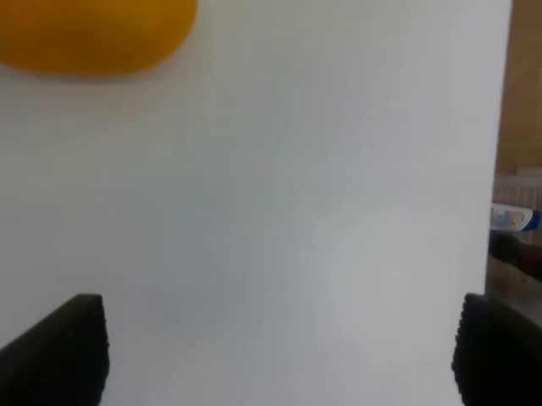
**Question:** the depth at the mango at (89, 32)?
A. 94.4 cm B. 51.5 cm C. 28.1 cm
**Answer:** C.

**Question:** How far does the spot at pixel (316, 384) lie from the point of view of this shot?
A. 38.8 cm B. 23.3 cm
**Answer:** A.

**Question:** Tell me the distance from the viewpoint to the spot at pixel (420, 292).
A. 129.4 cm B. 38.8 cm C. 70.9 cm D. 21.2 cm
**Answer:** B.

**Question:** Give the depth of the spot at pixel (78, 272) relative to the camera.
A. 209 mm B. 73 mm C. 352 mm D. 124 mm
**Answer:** C.

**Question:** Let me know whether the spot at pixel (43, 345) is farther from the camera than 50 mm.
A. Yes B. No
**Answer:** A.

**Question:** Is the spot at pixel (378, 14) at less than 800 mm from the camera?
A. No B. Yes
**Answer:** B.

